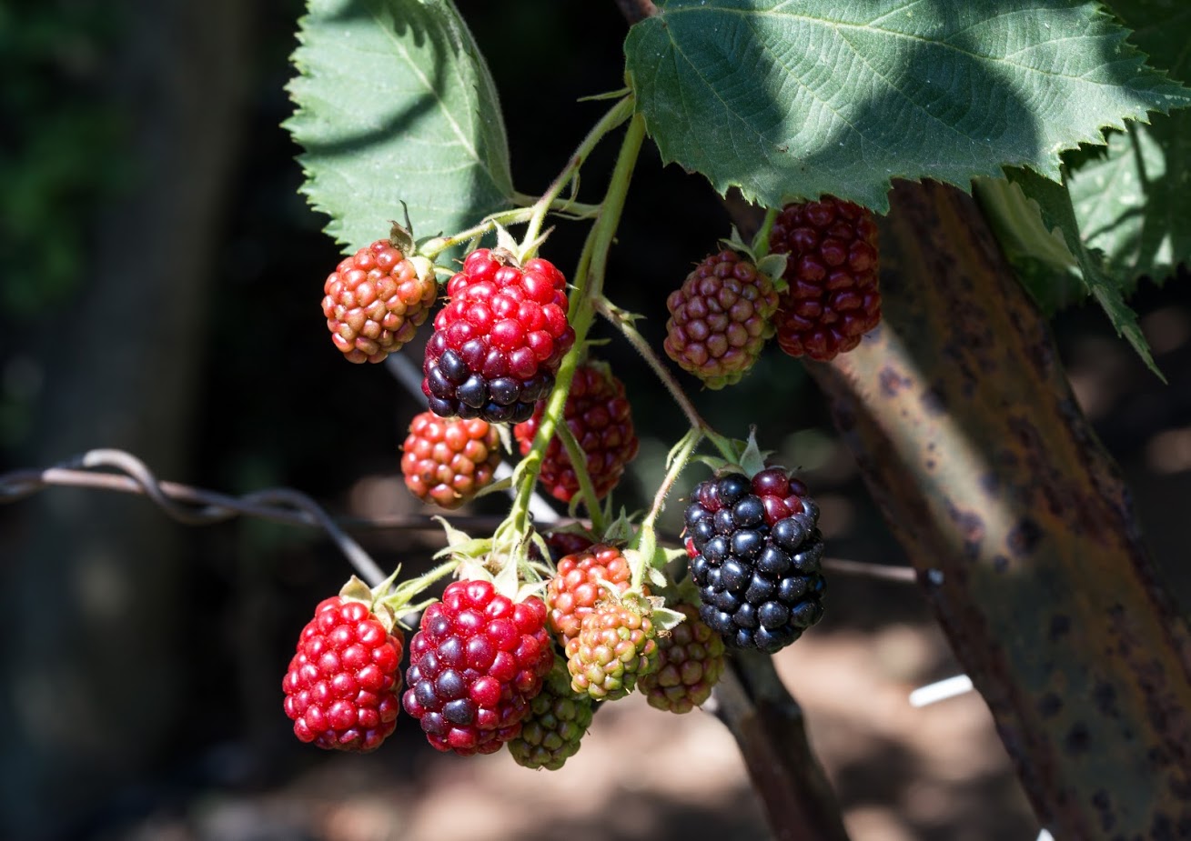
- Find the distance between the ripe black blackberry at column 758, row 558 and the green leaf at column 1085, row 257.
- Roughly 6 centimeters in a straight line.
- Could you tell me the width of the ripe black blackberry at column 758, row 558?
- Maybe 2 centimeters.
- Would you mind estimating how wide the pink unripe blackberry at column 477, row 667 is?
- 2 centimeters
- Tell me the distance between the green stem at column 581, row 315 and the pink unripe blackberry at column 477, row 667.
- It's about 5 centimeters.
